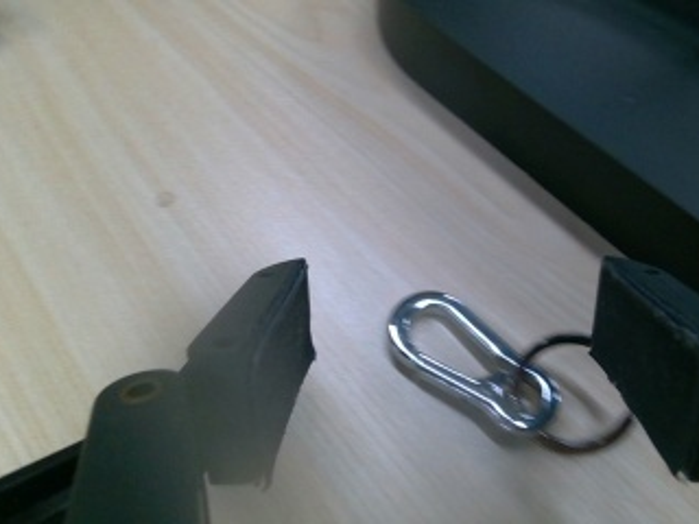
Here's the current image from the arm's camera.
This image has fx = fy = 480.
Query: I need the width of the silver carabiner @ [488, 391]. Measure in m.
Result: Approximately 0.020 m
Query: The silver carabiner @ [488, 391] — real length (m)?
Result: Approximately 0.050 m
